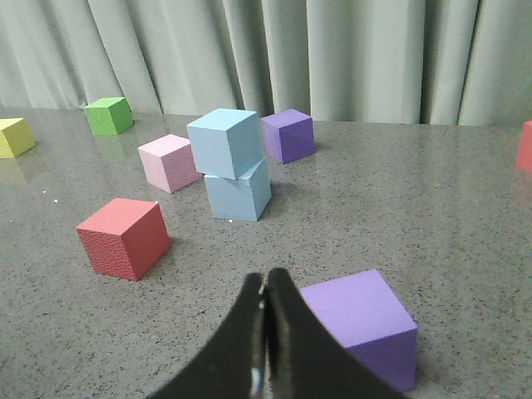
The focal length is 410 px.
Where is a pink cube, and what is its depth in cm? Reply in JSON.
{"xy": [167, 158], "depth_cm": 56.9}
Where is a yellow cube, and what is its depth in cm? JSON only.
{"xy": [17, 140], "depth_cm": 81.0}
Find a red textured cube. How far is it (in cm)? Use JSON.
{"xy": [125, 237], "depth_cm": 40.7}
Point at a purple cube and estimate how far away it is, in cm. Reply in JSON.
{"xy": [359, 309], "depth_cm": 28.1}
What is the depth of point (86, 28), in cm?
89.7
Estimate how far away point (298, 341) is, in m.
0.078
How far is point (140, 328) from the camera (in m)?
0.374
